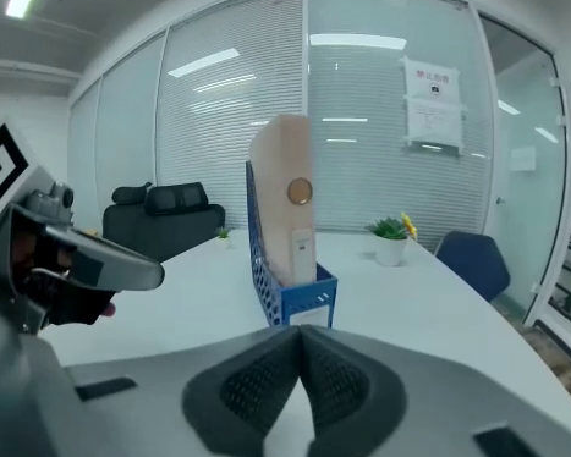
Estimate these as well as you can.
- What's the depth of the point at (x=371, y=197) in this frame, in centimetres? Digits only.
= 101.8
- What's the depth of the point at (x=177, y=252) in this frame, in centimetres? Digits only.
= 109.2
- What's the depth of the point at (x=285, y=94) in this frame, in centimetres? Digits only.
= 99.1
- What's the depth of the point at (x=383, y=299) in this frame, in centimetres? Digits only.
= 42.6
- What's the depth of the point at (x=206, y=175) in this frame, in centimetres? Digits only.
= 125.1
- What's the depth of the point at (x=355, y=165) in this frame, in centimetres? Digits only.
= 100.0
